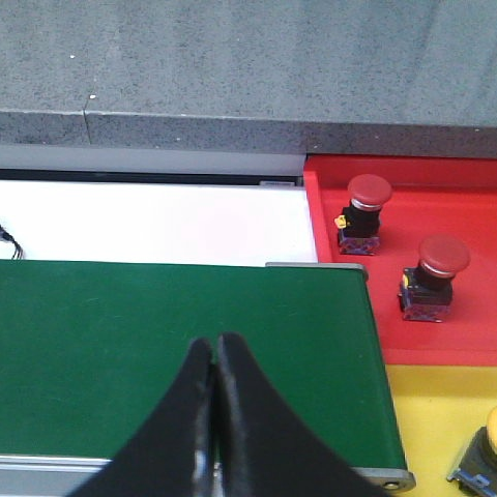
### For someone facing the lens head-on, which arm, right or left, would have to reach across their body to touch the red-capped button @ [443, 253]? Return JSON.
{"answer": "right"}

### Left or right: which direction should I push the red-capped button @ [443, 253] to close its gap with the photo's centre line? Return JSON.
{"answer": "left"}

